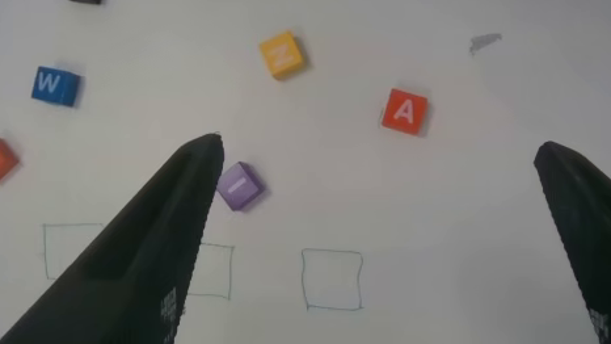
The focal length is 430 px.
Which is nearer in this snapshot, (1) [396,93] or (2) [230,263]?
(1) [396,93]

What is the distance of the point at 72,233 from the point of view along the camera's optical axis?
1.294 ft

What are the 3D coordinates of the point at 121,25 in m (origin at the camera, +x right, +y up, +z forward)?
(-0.165, 0.132, 0.400)

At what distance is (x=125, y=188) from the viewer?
1.276 ft

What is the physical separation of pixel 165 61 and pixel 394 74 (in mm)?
202

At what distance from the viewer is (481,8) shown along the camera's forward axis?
344 mm

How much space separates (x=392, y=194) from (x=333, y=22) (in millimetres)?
156

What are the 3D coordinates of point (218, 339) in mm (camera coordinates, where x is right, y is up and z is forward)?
(-72, -140, 365)

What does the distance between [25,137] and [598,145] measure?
49.7 centimetres

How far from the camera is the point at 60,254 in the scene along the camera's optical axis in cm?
39.5

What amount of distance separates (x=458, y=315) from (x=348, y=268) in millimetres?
96

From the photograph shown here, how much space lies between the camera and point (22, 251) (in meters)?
0.40

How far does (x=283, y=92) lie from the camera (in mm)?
369

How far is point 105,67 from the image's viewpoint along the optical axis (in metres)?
0.40

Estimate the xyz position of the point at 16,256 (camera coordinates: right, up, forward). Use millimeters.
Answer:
(-256, -75, 402)

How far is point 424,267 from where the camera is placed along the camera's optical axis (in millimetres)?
339

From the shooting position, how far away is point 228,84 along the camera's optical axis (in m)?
0.38

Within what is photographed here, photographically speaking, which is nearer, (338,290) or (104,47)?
(338,290)

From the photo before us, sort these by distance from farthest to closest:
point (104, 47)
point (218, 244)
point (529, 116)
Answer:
1. point (104, 47)
2. point (218, 244)
3. point (529, 116)

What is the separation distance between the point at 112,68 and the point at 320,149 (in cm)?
20.4

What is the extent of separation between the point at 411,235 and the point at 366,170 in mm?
65

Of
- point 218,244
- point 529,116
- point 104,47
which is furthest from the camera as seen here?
point 104,47

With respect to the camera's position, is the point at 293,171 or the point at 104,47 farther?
the point at 104,47
